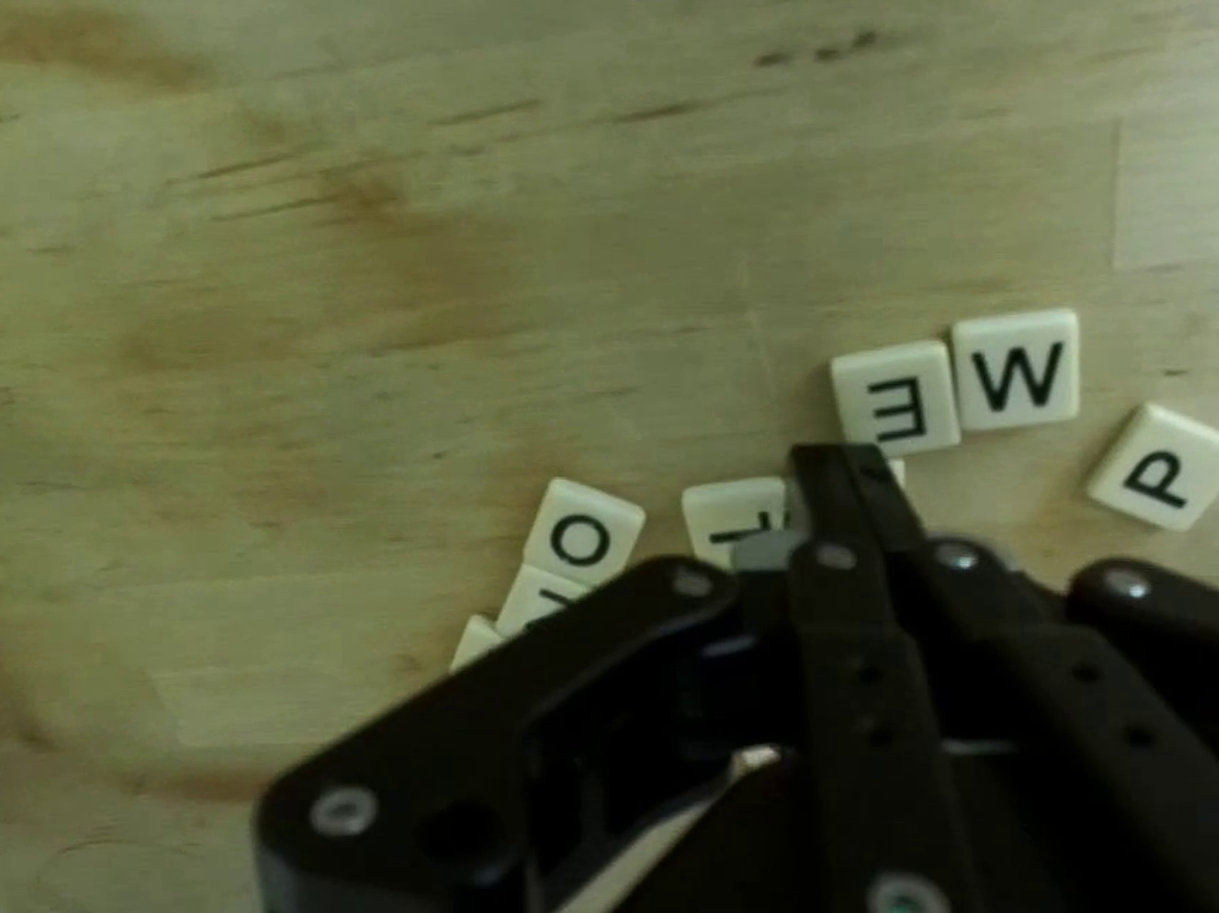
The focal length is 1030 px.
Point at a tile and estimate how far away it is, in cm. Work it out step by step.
Pixel: (1170, 467)
Edges: (1147, 521), (1190, 418)
Size in the image = √((1190 − 1147)² + (521 − 418)²) = 112 px
True size ≈ 1.9 cm
Distance = focal length × true size / size in the image = 1030 × 1.9 / 112 = 17.5 cm
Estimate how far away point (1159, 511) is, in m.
0.17
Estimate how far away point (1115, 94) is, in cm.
14.7
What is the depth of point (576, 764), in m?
0.10
